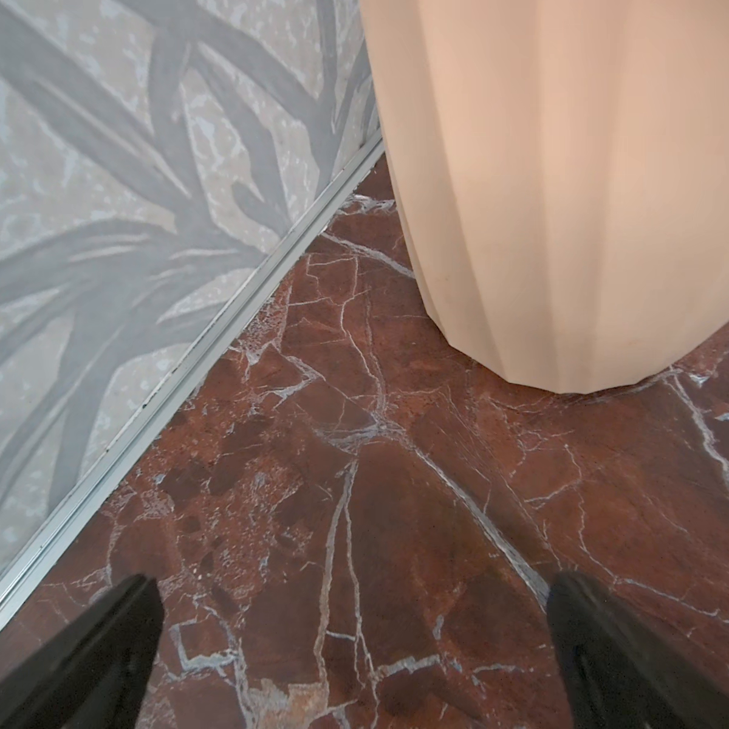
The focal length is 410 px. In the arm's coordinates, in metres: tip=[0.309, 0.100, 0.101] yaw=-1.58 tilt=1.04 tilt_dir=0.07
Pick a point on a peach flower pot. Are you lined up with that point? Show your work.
Peach flower pot: pixel (591, 189)
Spot straight below the gripper: (381, 614)
Offset right in the image ~ 0.063 m
Offset up in the image ~ 0.077 m
Image right, in the arm's axes = (cos(yaw), sin(yaw)) = (cos(-1.58), sin(-1.58)) = (-0.009, -1.000)
Image up, in the arm's axes = (-sin(yaw), cos(yaw)) = (1.000, -0.009)
Move = offset right * image right + offset up * image up = 0.063 * (-0.009, -1.000) + 0.077 * (1.000, -0.009) = (0.076, -0.064) m
Goal = tip + move = (0.309, 0.100) + (0.076, -0.064) = (0.385, 0.036) m
Distance to move = sqrt(0.076**2 + (-0.064)**2) = 0.099 m
Lined up (within 0.02 m)? 0.099 >= 0.02, so no
